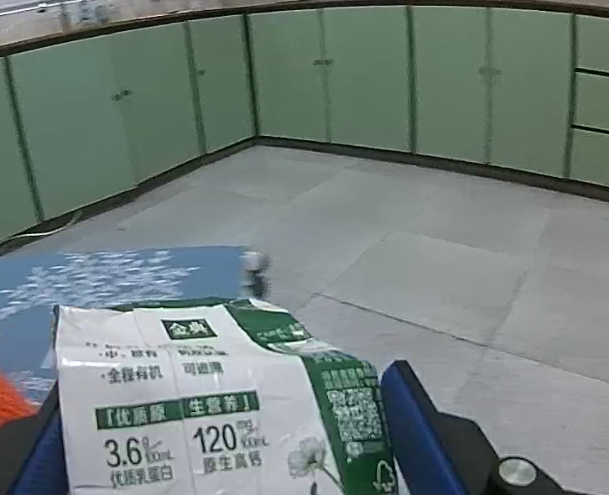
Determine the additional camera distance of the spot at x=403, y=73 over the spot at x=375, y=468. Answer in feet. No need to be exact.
7 feet

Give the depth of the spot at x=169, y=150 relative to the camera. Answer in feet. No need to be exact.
8 feet

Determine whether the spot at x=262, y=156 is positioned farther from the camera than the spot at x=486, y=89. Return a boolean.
True

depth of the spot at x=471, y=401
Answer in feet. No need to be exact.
3 feet

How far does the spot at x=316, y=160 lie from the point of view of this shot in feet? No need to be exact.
8 feet

